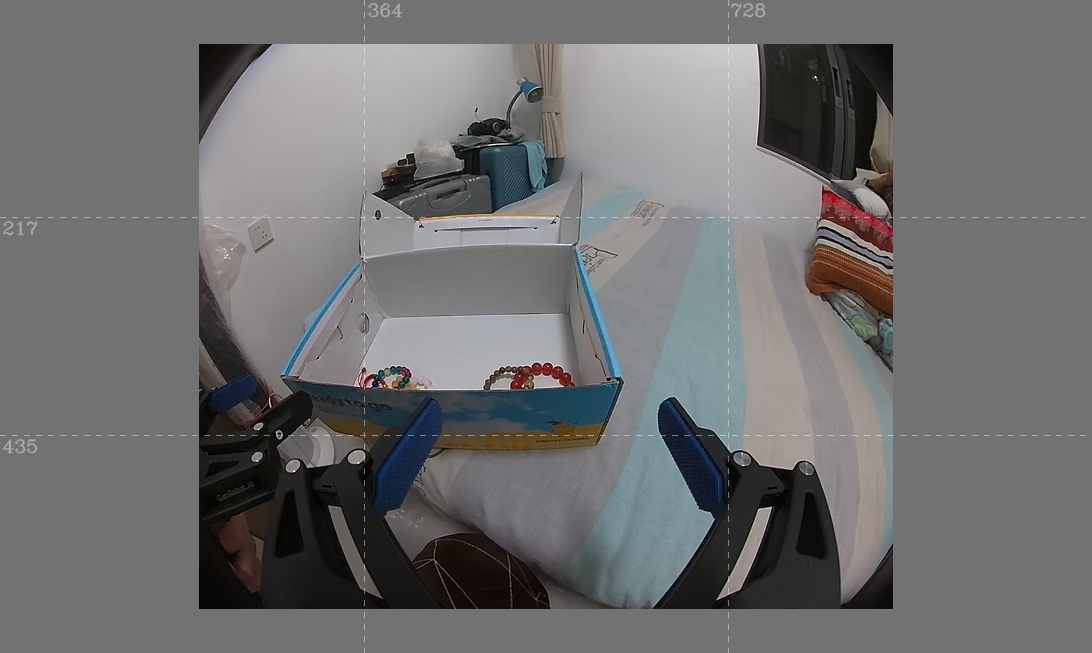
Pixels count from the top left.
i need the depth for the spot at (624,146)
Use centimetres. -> 104.8 centimetres.
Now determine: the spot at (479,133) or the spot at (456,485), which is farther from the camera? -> The spot at (479,133).
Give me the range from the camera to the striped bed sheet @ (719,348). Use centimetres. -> 38.4 centimetres.
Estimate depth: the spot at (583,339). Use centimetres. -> 31.4 centimetres.
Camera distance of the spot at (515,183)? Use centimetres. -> 105.7 centimetres.
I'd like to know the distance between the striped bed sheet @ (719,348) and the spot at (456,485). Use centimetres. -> 42.9 centimetres.
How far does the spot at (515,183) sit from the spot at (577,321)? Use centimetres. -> 96.3 centimetres.
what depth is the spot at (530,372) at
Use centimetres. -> 33.1 centimetres.
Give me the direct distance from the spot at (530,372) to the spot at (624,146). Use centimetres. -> 123.4 centimetres.
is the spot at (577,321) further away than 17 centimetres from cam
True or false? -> True.
